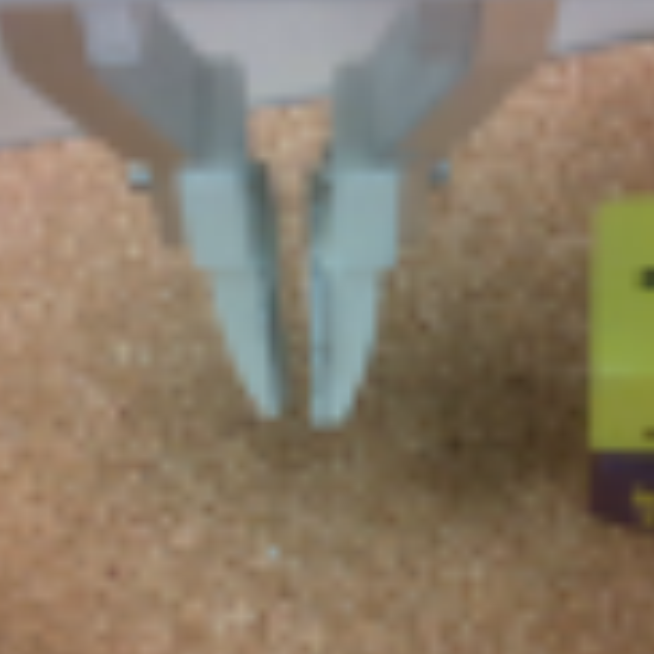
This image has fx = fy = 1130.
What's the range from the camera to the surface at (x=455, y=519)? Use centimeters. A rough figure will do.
24 cm

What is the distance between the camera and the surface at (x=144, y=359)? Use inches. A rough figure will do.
11 in

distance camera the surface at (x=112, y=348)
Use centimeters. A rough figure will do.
28 cm

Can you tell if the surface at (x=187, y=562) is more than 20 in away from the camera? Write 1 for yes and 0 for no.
0

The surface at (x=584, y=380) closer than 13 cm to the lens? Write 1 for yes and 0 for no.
0

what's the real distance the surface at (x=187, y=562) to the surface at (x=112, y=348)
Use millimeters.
59 mm

